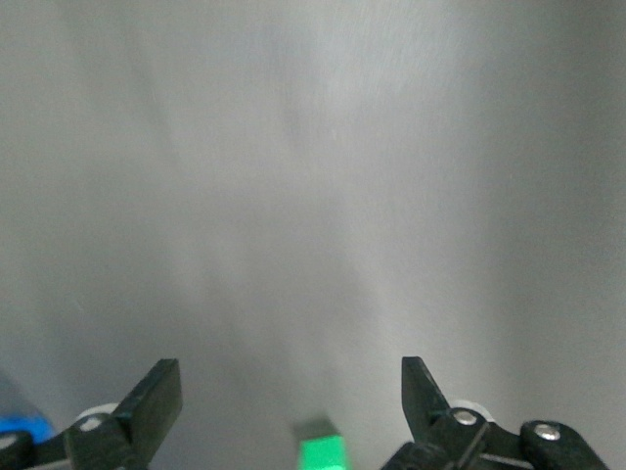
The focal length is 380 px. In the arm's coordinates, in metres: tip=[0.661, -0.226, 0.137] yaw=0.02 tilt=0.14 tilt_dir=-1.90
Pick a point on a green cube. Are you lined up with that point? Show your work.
Green cube: at (323, 453)
Going straight down, the gripper lands at: (311, 278)
Error right in the image ≈ 0.008 m
Error up in the image ≈ -0.152 m
Image right, in the arm's axes = (cos(yaw), sin(yaw)) = (cos(0.02), sin(0.02)) = (1.000, 0.020)
Image up, in the arm's axes = (-sin(yaw), cos(yaw)) = (-0.020, 1.000)
Move = error right · image right + error up · image up = 0.008 · (1.000, 0.020) + (-0.152) · (-0.020, 1.000) = (0.011, -0.152) m
New position = tip + move = (0.661, -0.226) + (0.011, -0.152) = (0.672, -0.378) m
Distance to move = √(0.011² + (-0.152)²) = 0.152 m
Lined up (within 0.02 m)? 0.152 ≥ 0.02, so no
